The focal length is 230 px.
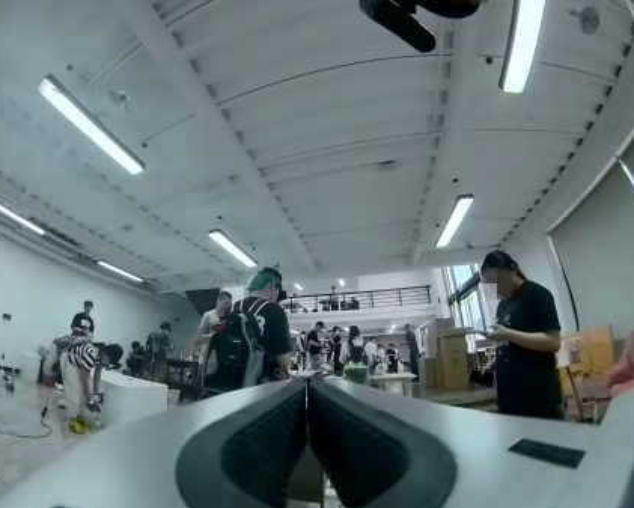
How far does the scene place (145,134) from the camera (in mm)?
1726

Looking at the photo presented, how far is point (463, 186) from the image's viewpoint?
8.371 feet

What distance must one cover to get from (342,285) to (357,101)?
411.1 centimetres

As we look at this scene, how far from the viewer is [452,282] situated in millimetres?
4800

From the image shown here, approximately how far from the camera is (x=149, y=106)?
4.880 feet

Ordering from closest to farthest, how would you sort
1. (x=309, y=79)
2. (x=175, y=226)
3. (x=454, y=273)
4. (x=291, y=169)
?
(x=309, y=79) → (x=291, y=169) → (x=175, y=226) → (x=454, y=273)

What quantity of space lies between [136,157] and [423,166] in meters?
2.852

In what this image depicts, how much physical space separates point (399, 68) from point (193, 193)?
251.2cm

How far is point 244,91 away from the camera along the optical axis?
154.3 centimetres

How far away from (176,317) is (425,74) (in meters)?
5.845

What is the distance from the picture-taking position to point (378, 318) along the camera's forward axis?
4.762 metres

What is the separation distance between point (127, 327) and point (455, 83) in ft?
22.191

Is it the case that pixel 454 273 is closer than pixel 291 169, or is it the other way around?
pixel 291 169

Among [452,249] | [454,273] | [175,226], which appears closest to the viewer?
[175,226]

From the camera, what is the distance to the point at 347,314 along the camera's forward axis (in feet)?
16.125

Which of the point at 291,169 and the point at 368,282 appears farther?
the point at 368,282

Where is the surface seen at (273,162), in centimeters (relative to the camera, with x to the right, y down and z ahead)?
(-44.1, -95.0, 224.0)

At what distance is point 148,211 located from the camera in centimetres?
279.2

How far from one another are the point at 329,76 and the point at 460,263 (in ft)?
13.067

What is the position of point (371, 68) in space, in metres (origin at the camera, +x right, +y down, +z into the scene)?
(0.407, -1.362, 1.416)

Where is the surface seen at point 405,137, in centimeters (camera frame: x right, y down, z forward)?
(84.0, -109.9, 198.0)

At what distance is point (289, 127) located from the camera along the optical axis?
1.884 m

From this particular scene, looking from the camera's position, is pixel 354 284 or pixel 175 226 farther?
pixel 354 284
